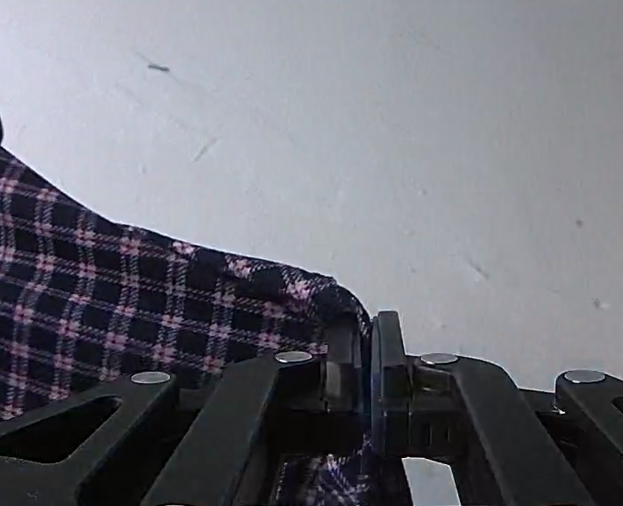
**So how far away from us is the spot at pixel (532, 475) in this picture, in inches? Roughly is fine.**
3 in

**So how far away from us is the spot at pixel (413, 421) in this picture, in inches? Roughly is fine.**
4 in

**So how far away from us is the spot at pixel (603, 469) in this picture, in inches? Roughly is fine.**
3 in

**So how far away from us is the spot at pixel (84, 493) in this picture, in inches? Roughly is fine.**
3 in

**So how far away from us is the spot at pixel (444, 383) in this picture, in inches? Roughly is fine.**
4 in

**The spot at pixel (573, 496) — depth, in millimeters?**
63 mm

